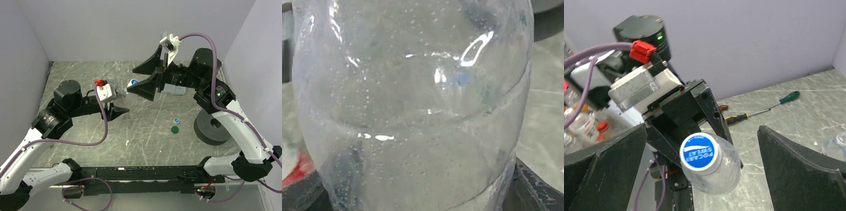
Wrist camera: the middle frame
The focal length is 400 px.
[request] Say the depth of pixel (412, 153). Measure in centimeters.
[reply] approximately 8 cm
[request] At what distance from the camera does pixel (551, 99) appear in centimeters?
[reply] approximately 55 cm
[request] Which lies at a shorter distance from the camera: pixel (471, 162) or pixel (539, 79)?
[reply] pixel (471, 162)
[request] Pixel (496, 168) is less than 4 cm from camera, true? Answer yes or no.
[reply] no
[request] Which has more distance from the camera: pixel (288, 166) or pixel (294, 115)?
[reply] pixel (294, 115)
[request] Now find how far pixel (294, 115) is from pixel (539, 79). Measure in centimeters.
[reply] approximately 38 cm
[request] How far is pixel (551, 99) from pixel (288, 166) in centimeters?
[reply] approximately 36 cm
